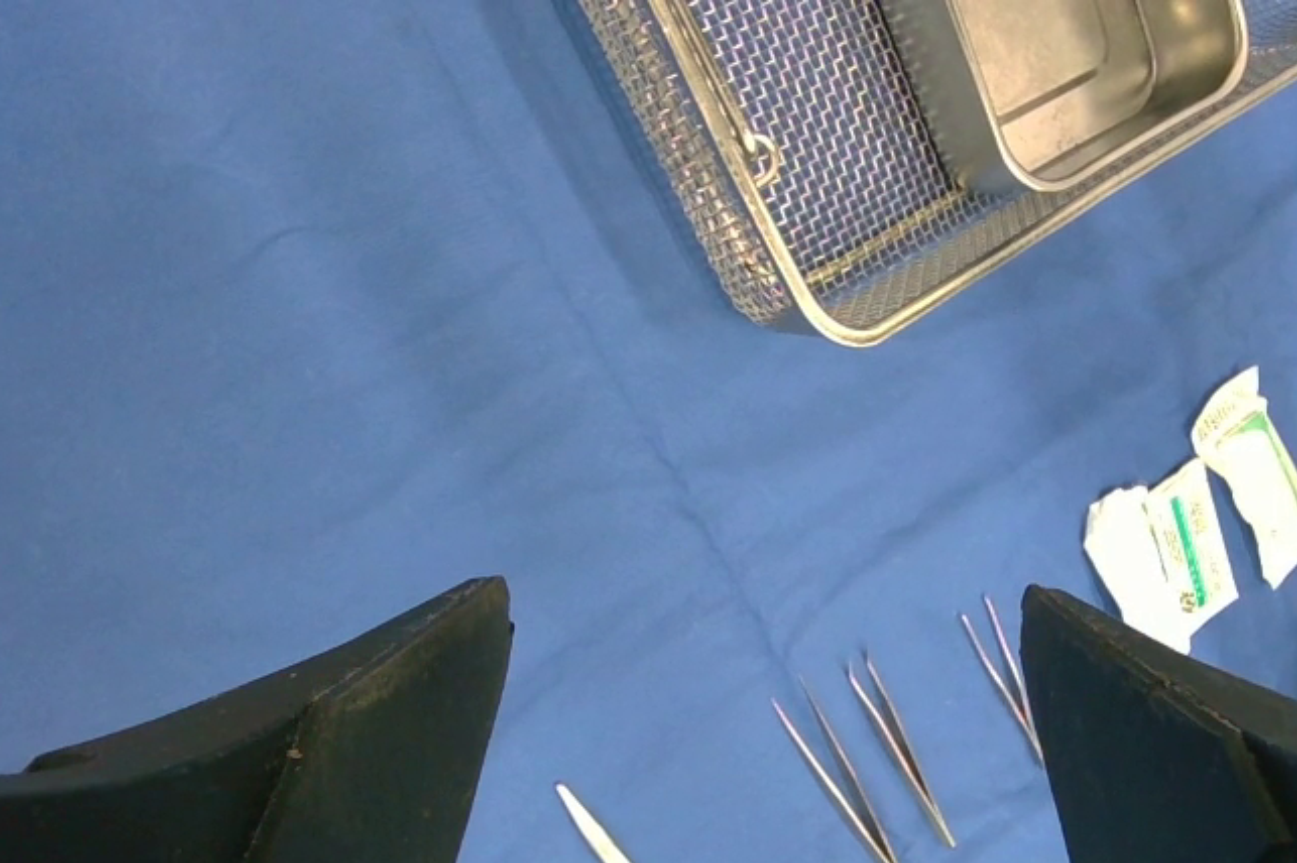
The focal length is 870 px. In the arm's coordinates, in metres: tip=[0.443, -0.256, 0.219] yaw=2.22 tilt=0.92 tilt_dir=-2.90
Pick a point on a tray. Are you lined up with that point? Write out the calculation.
Tray: at (1051, 79)
Where the gripper would land if it went straight down: (531, 513)
Error right in the image ≈ 0.237 m
Error up in the image ≈ 0.193 m
Image right, in the arm's axes = (cos(yaw), sin(yaw)) = (cos(2.22), sin(2.22)) = (-0.605, 0.797)
Image up, in the arm's axes = (-sin(yaw), cos(yaw)) = (-0.797, -0.605)
Move = error right × image right + error up × image up = 0.237 × (-0.605, 0.797) + 0.193 × (-0.797, -0.605) = (-0.297, 0.072) m
New position = tip + move = (0.443, -0.256) + (-0.297, 0.072) = (0.146, -0.184) m
Distance to move = √((-0.297)² + 0.072²) = 0.306 m
Lined up (within 0.02 m)? 0.306 ≥ 0.02, so no
